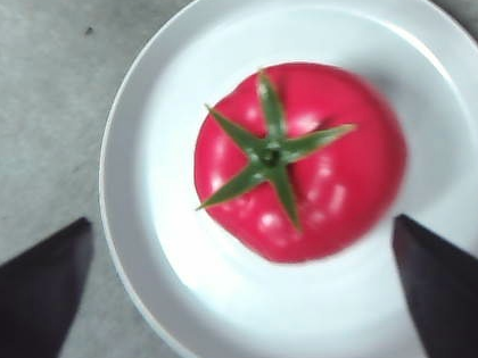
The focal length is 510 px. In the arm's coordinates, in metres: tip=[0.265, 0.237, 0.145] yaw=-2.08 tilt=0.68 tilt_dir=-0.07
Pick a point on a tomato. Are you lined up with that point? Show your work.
Tomato: at (298, 160)
Where the gripper would land, going straight down: (301, 234)
Error right in the picture ≈ 0.001 m
Error up in the picture ≈ 0.026 m
Picture right, in the arm's axes = (cos(yaw), sin(yaw)) = (cos(-2.08), sin(-2.08)) = (-0.487, -0.873)
Picture up, in the arm's axes = (-sin(yaw), cos(yaw)) = (0.873, -0.487)
Move = error right × picture right + error up × picture up = 0.001 × (-0.487, -0.873) + 0.026 × (0.873, -0.487) = (0.022, -0.014) m
Target = tip + move = (0.265, 0.237) + (0.022, -0.014) = (0.287, 0.223) m
Distance to move = √(0.022² + (-0.014)²) = 0.026 m
Lined up (within 0.02 m)? 0.026 ≥ 0.02, so no
